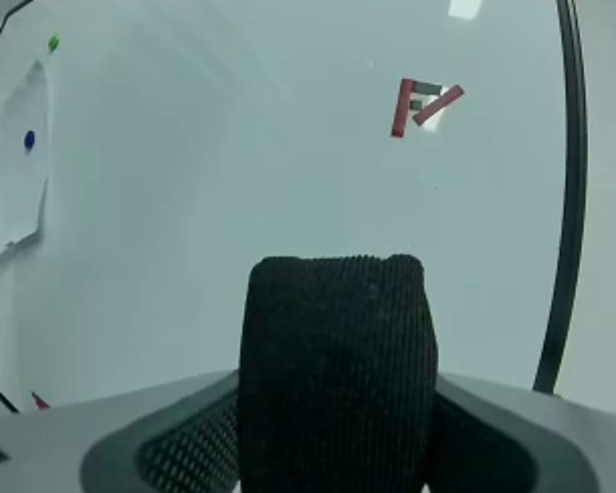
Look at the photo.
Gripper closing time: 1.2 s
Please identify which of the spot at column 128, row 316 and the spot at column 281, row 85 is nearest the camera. spot at column 281, row 85
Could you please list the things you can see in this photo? Whiteboard, black ribbed block, red and grey bars, paper, blue and green magnets, gripper
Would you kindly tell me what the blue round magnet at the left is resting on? A sheet of white paper
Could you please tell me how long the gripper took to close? 1.2 s
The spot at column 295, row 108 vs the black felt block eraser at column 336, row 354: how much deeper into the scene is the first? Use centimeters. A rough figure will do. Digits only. 19
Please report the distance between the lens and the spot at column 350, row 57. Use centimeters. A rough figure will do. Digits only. 26
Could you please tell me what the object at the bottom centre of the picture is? It is a black, ribbed block that looks like a board eraser.
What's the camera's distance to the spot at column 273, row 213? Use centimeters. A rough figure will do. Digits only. 28
